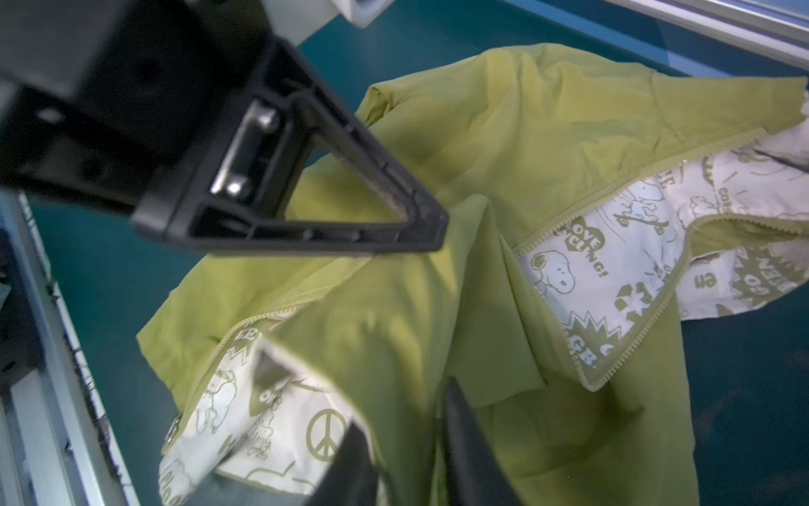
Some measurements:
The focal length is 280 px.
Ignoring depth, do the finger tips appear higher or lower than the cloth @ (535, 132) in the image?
lower
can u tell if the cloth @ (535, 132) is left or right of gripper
right
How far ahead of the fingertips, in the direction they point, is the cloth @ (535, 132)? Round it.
9 in
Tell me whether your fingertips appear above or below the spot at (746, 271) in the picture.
below
